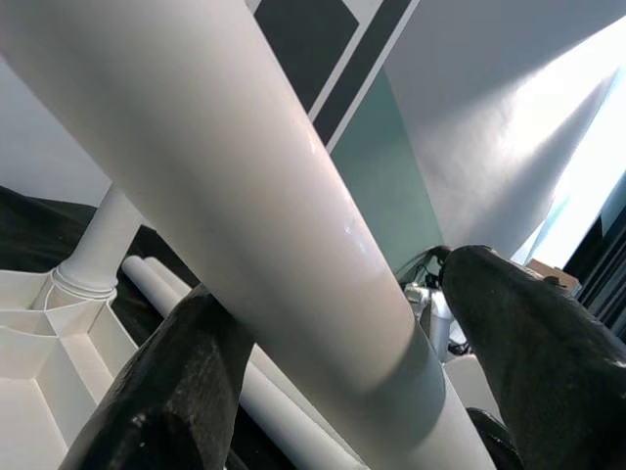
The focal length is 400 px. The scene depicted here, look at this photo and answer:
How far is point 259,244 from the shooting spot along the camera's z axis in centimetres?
6.4

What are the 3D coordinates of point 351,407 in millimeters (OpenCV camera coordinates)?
(7, 35, 81)

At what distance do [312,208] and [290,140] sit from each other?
0.038 feet

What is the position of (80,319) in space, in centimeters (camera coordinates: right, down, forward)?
(-21.1, 7.2, 34.8)

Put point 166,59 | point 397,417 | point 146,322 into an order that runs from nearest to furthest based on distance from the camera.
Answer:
point 166,59 → point 397,417 → point 146,322

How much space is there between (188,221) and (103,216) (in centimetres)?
32.3

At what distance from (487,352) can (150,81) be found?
78mm

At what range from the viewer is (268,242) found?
6.4 centimetres

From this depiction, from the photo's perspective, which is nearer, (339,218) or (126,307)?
(339,218)

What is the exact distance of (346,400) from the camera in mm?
80

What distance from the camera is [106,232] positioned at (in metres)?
0.343

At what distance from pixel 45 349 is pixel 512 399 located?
31.6cm

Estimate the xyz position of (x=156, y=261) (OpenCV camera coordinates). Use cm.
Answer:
(-22.1, 3.2, 54.2)

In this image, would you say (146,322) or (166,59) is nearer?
(166,59)

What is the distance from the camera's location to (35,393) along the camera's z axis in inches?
10.90

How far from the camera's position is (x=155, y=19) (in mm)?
53

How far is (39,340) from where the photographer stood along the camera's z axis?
276 millimetres

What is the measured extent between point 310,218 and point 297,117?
1.7 cm

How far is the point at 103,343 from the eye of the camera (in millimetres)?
351

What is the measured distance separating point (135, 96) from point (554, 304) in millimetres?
74

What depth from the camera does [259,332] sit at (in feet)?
0.245

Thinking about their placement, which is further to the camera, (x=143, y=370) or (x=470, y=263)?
(x=470, y=263)

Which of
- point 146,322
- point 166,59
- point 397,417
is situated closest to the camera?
point 166,59
